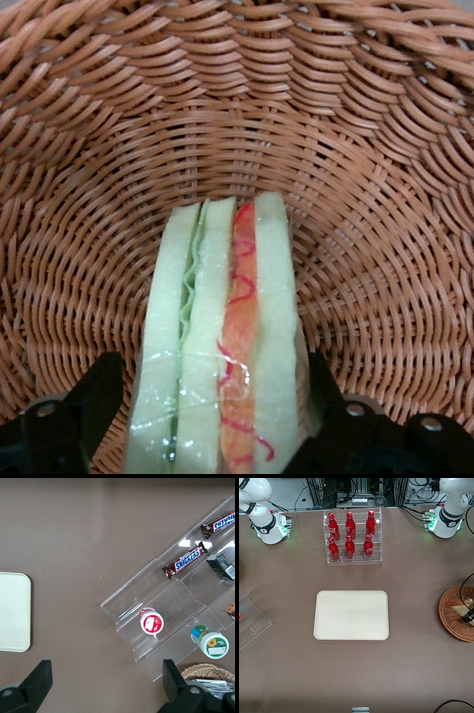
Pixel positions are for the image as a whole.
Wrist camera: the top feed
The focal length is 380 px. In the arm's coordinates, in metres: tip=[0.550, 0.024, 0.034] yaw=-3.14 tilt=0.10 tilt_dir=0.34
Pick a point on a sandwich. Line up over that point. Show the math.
Sandwich: at (221, 336)
Going straight down, the gripper lands at: (221, 343)
Gap right in the picture ≈ 0.009 m
Gap up in the picture ≈ 0.032 m
Picture right, in the arm's axes = (cos(yaw), sin(yaw)) = (cos(-3.14), sin(-3.14)) = (-1.000, -0.002)
Picture up, in the arm's axes = (-sin(yaw), cos(yaw)) = (0.002, -1.000)
Move = gap right × picture right + gap up × picture up = 0.009 × (-1.000, -0.002) + 0.032 × (0.002, -1.000) = (-0.009, -0.032) m
Target = tip + move = (0.550, 0.024) + (-0.009, -0.032) = (0.541, -0.008) m
Length of the move = √((-0.009)² + (-0.032)²) = 0.033 m
Already lined up (within 0.02 m)? 0.033 ≥ 0.02, so no
